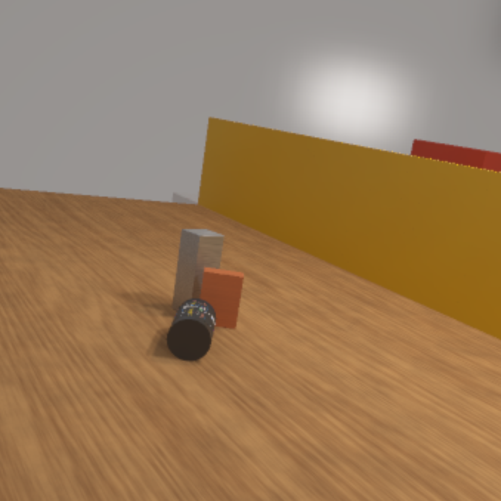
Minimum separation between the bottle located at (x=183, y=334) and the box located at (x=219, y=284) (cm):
1.5
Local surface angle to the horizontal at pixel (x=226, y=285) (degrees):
90
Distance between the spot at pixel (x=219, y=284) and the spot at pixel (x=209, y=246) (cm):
6.6
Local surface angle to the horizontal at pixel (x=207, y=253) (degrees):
90
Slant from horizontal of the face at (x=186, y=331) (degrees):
90
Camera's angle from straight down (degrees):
79
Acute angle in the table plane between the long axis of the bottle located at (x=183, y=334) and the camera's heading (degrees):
1
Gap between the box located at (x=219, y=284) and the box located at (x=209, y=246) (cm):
0.9
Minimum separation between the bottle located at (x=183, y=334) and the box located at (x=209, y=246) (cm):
4.3
